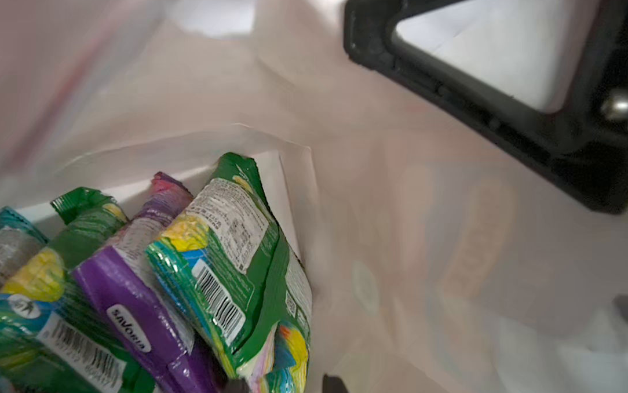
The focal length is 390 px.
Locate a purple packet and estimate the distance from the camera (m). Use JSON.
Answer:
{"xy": [142, 302], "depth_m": 0.154}

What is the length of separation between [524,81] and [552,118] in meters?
0.011

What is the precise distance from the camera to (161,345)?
0.519ft

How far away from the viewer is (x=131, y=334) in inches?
6.13

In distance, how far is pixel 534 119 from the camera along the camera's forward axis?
0.101 m

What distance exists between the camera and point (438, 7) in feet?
0.326

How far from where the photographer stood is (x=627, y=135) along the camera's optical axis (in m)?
0.087

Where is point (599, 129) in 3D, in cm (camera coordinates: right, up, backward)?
(6.3, 1.4, -9.0)

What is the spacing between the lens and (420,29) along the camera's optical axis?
106mm

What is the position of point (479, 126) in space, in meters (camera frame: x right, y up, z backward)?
(0.043, 0.017, -0.106)

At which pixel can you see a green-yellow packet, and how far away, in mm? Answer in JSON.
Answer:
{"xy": [245, 248], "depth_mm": 201}

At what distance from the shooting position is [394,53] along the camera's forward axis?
4.30 inches

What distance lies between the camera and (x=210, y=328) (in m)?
0.168
